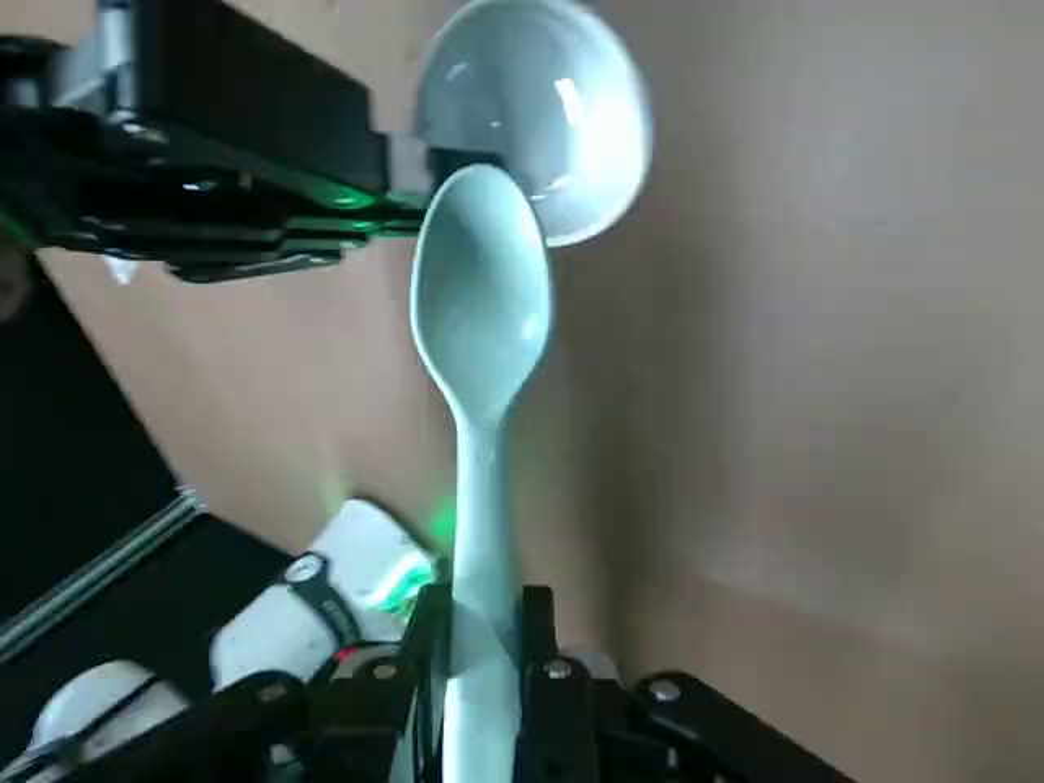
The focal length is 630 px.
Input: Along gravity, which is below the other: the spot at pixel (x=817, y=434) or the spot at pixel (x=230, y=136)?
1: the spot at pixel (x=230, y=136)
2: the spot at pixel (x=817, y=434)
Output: 2
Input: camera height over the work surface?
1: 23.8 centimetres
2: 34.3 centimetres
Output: 2
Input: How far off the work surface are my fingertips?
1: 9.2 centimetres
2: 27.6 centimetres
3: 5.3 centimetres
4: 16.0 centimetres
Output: 2
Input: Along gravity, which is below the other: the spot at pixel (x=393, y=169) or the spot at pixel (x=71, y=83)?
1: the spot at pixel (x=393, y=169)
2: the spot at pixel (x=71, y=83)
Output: 1
